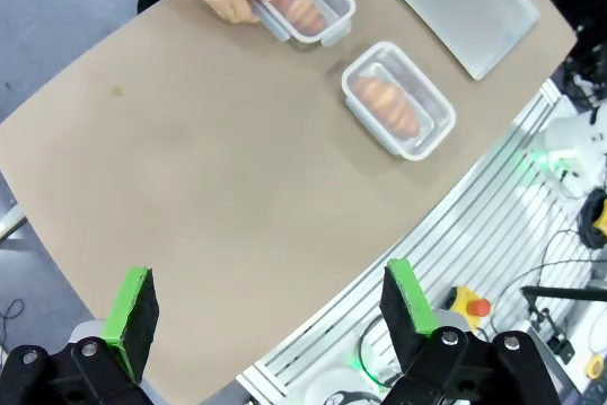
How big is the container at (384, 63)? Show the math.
Real size: about 19.6 cm
Edge pixels: (357, 58), (436, 146)
Size in the image = sqrt((436 - 357)^2 + (146 - 58)^2) = 118 px
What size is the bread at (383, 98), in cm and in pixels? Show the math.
Real size: about 13.9 cm
Edge pixels: (361, 76), (418, 133)
Size in the image = sqrt((418 - 361)^2 + (133 - 76)^2) = 81 px
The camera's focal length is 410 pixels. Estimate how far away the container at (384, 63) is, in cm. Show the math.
Depth = focal length * real size / size in the image = 410 * 19.6 / 118 = 68.1 cm
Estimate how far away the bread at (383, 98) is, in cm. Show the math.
Depth = focal length * real size / size in the image = 410 * 13.9 / 81 = 70.4 cm
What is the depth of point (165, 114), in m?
0.655
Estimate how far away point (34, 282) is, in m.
1.373
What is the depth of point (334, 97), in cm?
69.2
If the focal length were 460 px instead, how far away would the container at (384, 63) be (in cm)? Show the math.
Depth = focal length * real size / size in the image = 460 * 19.6 / 118 = 76.4 cm
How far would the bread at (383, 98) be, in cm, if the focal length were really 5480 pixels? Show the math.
Depth = focal length * real size / size in the image = 5480 * 13.9 / 81 = 940.4 cm
